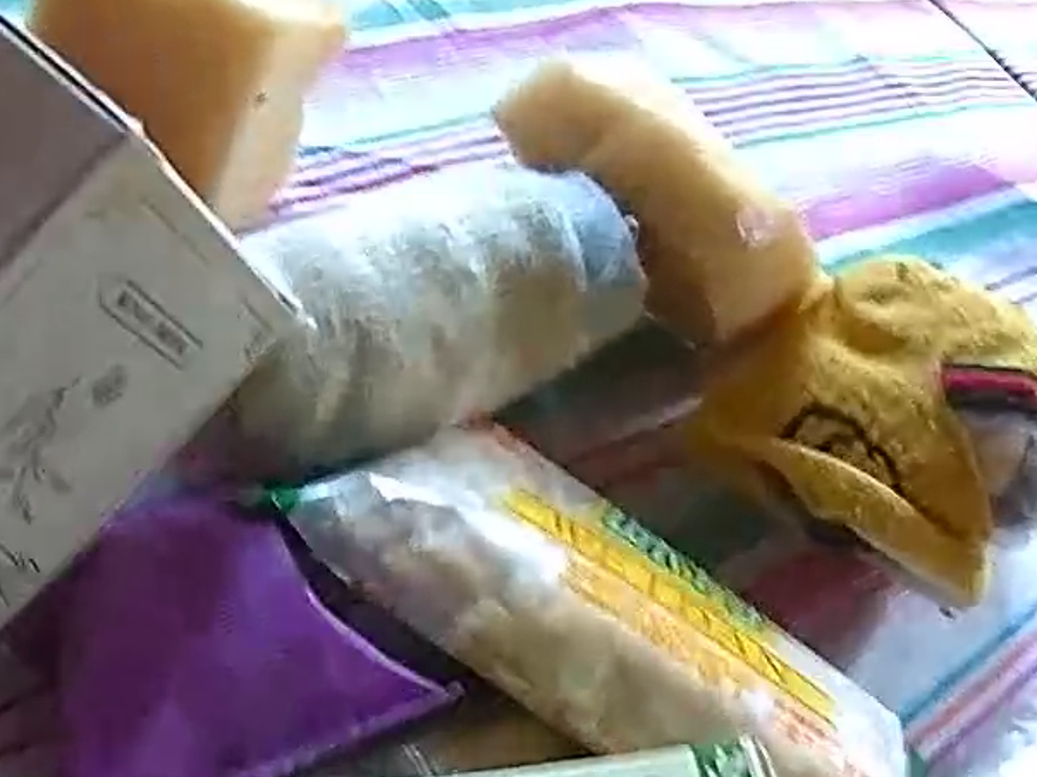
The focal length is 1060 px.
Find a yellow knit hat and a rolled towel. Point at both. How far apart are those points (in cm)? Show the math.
Yellow knit hat: pixel (914, 409), depth ≈ 17.8 cm
Rolled towel: pixel (432, 324), depth ≈ 15.9 cm
Gap across the image ≈ 8.9 cm
Depth gap = 17.8 - 15.9 = 1.9 cm
Total distance = √(gap across the image² + depth gap²) = √(8.9² + 1.9²) = 9.1 cm
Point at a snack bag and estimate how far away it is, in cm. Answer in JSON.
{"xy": [604, 633], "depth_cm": 14.6}
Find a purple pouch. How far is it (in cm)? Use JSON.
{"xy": [208, 667], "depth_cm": 13.4}
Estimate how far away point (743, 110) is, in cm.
29.5
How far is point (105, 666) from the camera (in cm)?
13.5
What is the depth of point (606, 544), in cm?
16.2
